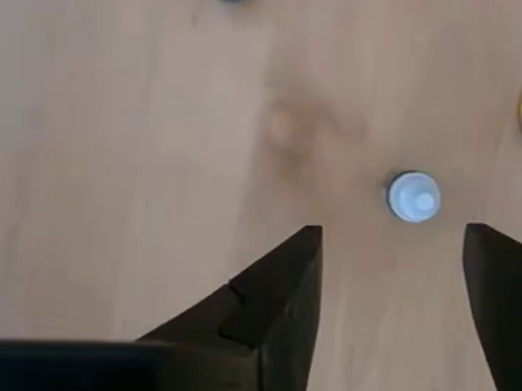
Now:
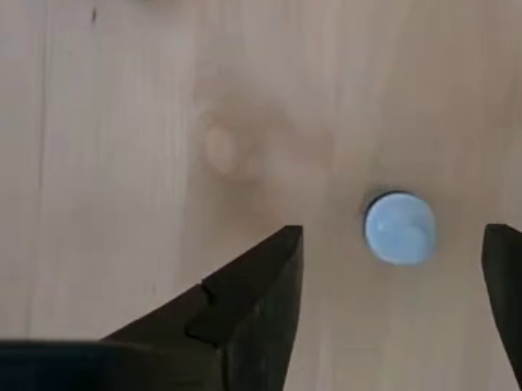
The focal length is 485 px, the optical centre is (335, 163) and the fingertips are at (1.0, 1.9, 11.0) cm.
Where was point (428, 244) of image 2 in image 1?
[434, 211]
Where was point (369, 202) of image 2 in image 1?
[392, 178]
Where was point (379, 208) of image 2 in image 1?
[400, 182]
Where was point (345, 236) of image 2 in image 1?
[370, 203]
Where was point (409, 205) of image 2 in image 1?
[422, 181]
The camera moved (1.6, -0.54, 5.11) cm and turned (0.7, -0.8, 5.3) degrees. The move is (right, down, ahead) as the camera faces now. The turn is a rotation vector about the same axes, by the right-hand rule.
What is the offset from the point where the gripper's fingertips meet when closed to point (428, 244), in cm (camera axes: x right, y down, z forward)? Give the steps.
In image 1: (434, 211)
Lens distortion: small
Without the rotation = (434, 211) rotated by (-0.7, 0.8, -5.3) degrees = (445, 207)
Disparity in y = 207 - 244 = -37 px
Pixels from centre = 207 - 163 = 44 px
Depth = (focal length · move down - pixels from centre · move ahead) / disparity = (485 · (-0.54) - 44 · 5.11) / (-37) = (-261.9 - 224.84) / (-37) = -486.74 / (-37) = 13.2 cm
Right of the camera = (x - centre x) · depth / focal length = (428 - 335) · 13.2 / 485 = 2.5 cm
Down from the camera = (y - centre y) · depth / focal length = (244 - 163) · 13.2 / 485 = 2.2 cm
Offset = (right, down, depth) - fingertips = (2.5, 2.2, 13.2) - (1.0, 1.9, 11.0) = (1.5, 0.3, 2.2) cm
Would the fingertips close on that exact spot? no
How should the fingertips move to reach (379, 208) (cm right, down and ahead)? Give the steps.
In image 1: (400, 182)
Lens distortion: small
Without the rotation = (400, 182) rotated by (-0.7, 0.8, -5.3) degrees = (409, 182)
Disparity in x = 409 - 379 = 30 px
Pixels from centre = 409 - 335 = 74 px
Depth = (focal length · move right - pixels from centre · move ahead) / disparity = (485 · 1.6 - 74 · 5.11) / 30 = (776 - 378.14) / 30 = 397.86 / 30 = 13.3 cm
Right of the camera = (x - centre x) · depth / focal length = (379 - 335) · 13.3 / 485 = 1.2 cm
Down from the camera = (y - centre y) · depth / focal length = (208 - 163) · 13.3 / 485 = 1.2 cm
Offset = (right, down, depth) - fingertips = (1.2, 1.2, 13.3) - (1.0, 1.9, 11.0) = (0.2, -0.7, 2.3) cm
Would the fingertips close on that exact spot? no
